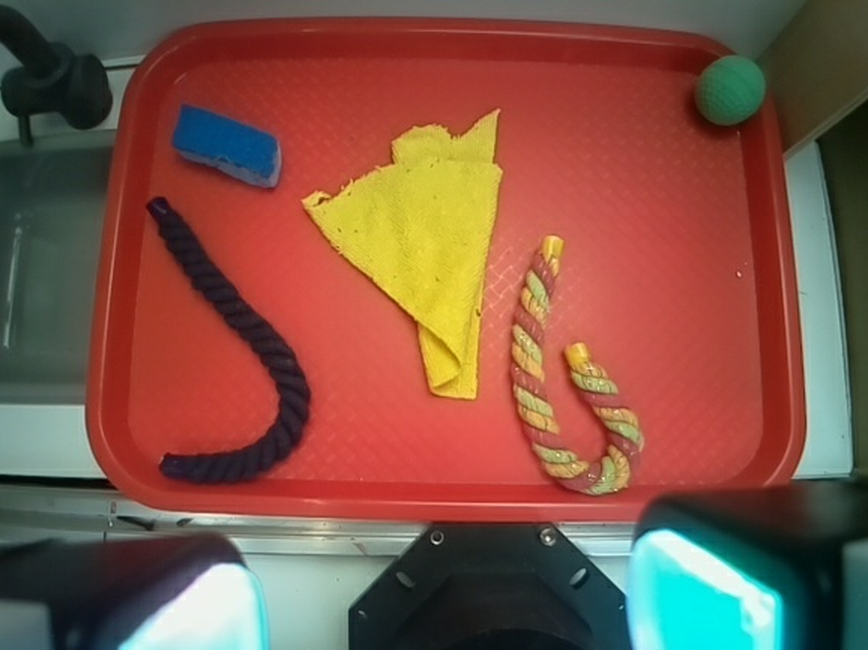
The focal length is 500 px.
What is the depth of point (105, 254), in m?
0.275
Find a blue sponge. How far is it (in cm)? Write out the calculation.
Position in the image: (229, 146)
Opposite edges: (219, 170), (238, 122)
Apparent size = sqrt((238 - 219)^2 + (170 - 122)^2) = 52 px
Physical size ≈ 3.0 cm
Distance from the camera = focal length * physical size / apparent size = 500 * 3.0 / 52 = 28.8 cm
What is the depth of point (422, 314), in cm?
27.3
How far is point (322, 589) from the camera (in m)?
0.276
